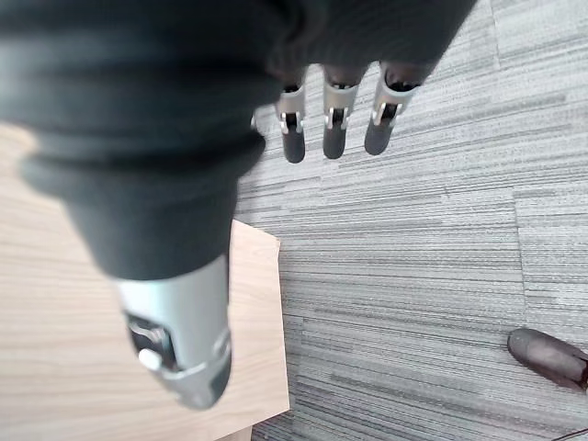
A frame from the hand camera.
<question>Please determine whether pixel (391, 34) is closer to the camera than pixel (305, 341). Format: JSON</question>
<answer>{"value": true}</answer>
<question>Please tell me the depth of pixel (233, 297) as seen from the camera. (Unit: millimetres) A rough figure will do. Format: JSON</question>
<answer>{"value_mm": 632}</answer>
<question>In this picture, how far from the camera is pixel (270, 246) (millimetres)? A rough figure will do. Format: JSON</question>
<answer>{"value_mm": 760}</answer>
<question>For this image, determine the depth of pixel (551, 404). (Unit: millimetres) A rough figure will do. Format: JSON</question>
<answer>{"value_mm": 496}</answer>
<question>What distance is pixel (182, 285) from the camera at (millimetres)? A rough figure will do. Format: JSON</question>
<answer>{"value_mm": 79}</answer>
